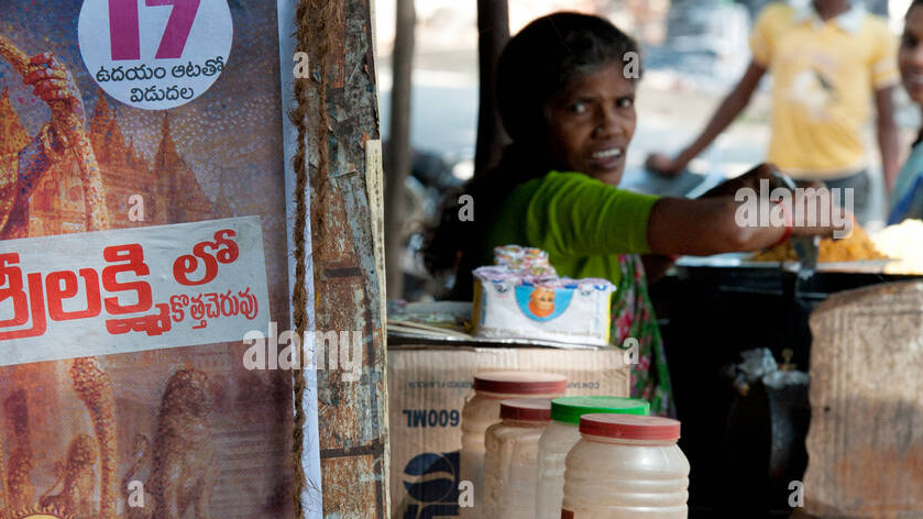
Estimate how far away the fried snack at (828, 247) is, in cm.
328.7
